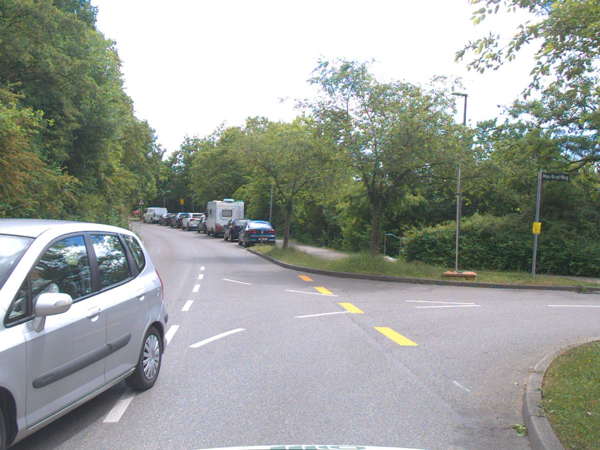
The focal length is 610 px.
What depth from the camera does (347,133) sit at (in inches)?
676

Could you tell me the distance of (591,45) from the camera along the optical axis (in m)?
5.09

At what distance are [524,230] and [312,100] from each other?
832cm

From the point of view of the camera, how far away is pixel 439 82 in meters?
18.2

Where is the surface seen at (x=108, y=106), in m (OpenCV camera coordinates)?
(-6.36, -3.75, 19.94)

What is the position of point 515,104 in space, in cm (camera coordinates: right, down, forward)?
(887, -475, 2513)

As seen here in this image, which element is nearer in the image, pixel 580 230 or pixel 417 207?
pixel 580 230

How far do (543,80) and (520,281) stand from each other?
1141 centimetres

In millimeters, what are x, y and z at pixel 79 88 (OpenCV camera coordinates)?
(-6190, -3655, 16815)

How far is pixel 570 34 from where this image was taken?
4729 mm

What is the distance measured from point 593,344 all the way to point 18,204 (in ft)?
44.6

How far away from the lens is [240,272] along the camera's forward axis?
748 inches

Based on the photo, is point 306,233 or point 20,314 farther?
point 306,233

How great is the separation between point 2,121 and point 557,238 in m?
16.5

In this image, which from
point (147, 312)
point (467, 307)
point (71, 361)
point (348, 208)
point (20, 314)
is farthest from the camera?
point (348, 208)

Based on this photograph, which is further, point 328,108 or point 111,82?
point 111,82

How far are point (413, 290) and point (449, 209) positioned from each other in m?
14.3

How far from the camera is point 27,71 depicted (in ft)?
55.3

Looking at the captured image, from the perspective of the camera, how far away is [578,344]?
7.69 meters

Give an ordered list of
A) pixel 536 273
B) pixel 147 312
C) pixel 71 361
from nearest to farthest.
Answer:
pixel 71 361 < pixel 147 312 < pixel 536 273

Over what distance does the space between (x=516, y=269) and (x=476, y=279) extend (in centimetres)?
216

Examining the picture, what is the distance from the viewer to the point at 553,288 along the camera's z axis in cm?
1558

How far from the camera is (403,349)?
25.2ft
